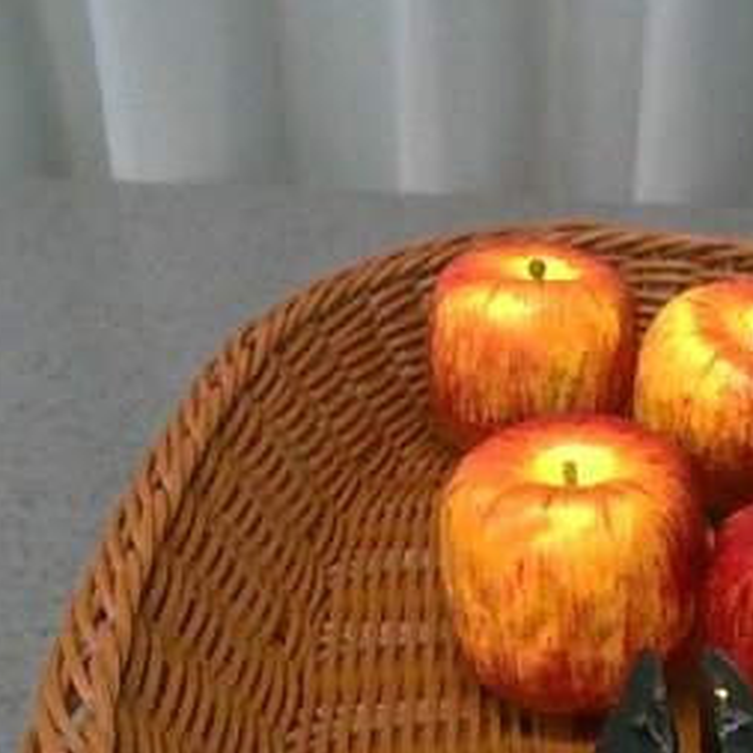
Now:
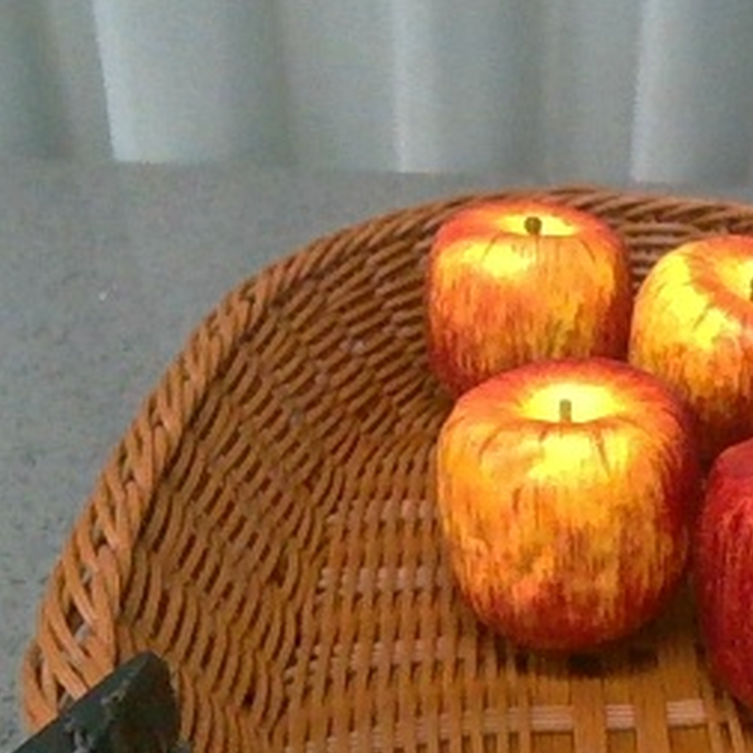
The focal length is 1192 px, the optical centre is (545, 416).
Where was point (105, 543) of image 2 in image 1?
[104, 617]
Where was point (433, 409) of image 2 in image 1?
[435, 451]
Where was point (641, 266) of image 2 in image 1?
[646, 304]
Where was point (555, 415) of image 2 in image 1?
[559, 478]
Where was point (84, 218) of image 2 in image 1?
[83, 241]
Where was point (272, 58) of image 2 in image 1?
[272, 76]
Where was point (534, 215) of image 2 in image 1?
[538, 258]
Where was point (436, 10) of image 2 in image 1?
[437, 30]
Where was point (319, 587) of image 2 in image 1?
[322, 644]
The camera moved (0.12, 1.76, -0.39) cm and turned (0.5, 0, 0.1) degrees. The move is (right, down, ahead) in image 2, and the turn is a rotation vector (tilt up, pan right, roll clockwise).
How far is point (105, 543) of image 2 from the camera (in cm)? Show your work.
In image 1: (104, 617)
Lens distortion: small
With the camera's turn undone = (104, 617) rotated by (-0.5, 0, -0.1) degrees = (104, 628)
Parallax in y = 628 − 543 = 85 px
Pixels from centre = 628 − 416 = 212 px
Depth = (focal length × move down − pixels from centre × move ahead) ÷ parallax = (1192 × 1.76 − 212 × (-0.39)) ÷ 85 = (2097.92 − (-82.68)) ÷ 85 = 2180.6 ÷ 85 = 25.7 cm
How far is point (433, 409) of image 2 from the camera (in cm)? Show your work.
In image 1: (435, 451)
Lens distortion: small
With the camera's turn undone = (435, 451) rotated by (-0.5, 0, -0.1) degrees = (435, 462)
Parallax in y = 462 − 409 = 53 px
Pixels from centre = 462 − 416 = 46 px
Depth = (focal length × move down − pixels from centre × move ahead) ÷ parallax = (1192 × 1.76 − 46 × (-0.39)) ÷ 53 = (2097.92 − (-17.94)) ÷ 53 = 2115.86 ÷ 53 = 39.9 cm
